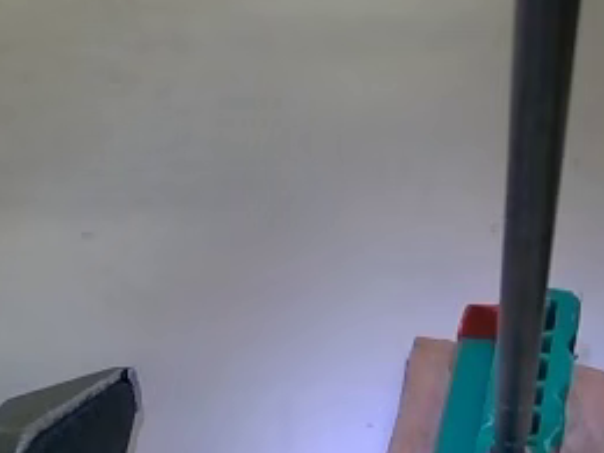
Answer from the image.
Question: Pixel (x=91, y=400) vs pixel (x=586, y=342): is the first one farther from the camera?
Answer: no

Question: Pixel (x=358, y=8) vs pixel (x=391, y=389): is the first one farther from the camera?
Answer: yes

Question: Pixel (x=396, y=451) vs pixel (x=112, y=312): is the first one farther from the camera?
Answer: no

